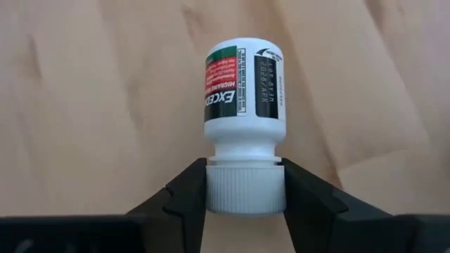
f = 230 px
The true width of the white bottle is 3.2 centimeters.
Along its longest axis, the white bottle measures 6.7 centimeters.
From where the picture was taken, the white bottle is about 8.7 centimeters away.
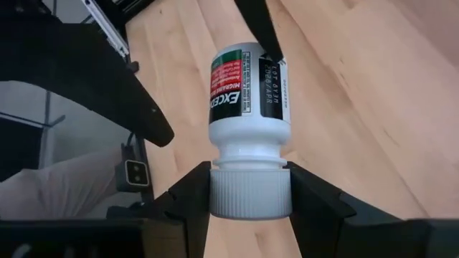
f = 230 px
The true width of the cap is 1.7 centimeters.
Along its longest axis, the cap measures 3.1 centimeters.
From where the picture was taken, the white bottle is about 8.6 centimeters away.
